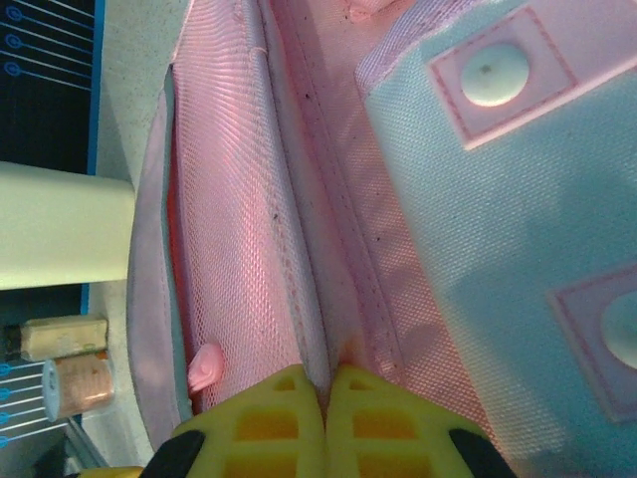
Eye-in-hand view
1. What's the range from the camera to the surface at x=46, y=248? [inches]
around 15.5 inches
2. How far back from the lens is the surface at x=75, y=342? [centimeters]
around 47.7 centimeters
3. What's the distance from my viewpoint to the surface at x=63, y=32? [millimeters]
around 566 millimeters
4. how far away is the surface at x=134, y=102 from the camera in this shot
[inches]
around 18.2 inches
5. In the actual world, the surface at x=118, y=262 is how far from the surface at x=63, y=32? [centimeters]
around 38.0 centimeters
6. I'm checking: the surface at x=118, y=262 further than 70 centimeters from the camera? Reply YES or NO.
NO
